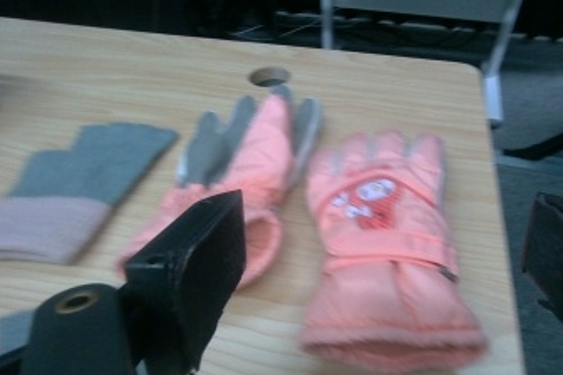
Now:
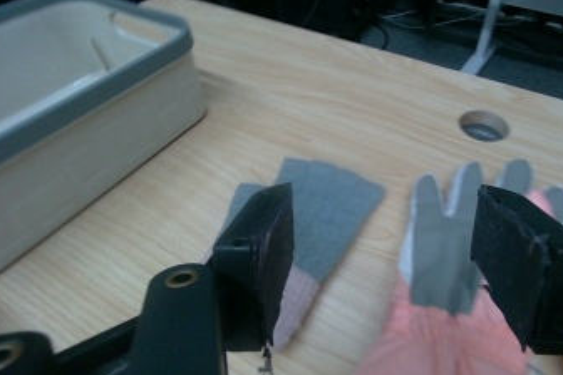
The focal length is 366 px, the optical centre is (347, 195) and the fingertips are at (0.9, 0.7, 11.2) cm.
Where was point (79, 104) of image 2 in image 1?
out of view
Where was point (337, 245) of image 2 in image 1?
[127, 176]
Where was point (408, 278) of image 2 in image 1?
[179, 177]
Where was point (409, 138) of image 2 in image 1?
[203, 95]
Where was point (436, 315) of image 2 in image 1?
[193, 189]
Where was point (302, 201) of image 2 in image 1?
[97, 153]
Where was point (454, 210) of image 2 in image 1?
[228, 128]
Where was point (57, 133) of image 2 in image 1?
out of view
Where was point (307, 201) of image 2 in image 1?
[102, 152]
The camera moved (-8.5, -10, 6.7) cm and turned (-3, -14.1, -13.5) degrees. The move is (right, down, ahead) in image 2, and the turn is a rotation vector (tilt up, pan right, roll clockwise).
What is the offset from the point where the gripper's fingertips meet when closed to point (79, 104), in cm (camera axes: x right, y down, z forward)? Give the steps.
Same point in image 1: out of view, so can't triangulate
Depth by eye ≈ 25.2 cm
Right of the camera ≈ -18.7 cm
Down from the camera ≈ -6.3 cm
Offset = (right, down, depth) - fingertips = (-18.7, -6.3, 25.2) - (0.9, 0.7, 11.2) = (-19.6, -7.0, 14.0) cm
Between the fingers? no
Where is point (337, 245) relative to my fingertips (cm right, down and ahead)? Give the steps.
Same point in image 1: (127, 176)
Lens distortion: small
With the camera's turn undone = (127, 176) rotated by (3, 14.1, 13.5) degrees = (245, 124)
Shift in y = 124 - 245 = -121 px
Pixels from centre = 124 - 195 = -71 px
Depth = (focal length · move down - pixels from centre · move ahead) / shift = (366 · (-10) - (-71) · 6.7) / (-121) = (-3660 - (-475.7)) / (-121) = -3184.3 / (-121) = 26.3 cm
Right of the camera = (x - centre x) · depth / focal length = (337 - 347) · 26.3 / 366 = -0.7 cm
Down from the camera = (y - centre y) · depth / focal length = (245 - 195) · 26.3 / 366 = 3.6 cm
Offset = (right, down, depth) - fingertips = (-0.7, 3.6, 26.3) - (0.9, 0.7, 11.2) = (-1.6, 2.9, 15.1) cm
Between the fingers? no
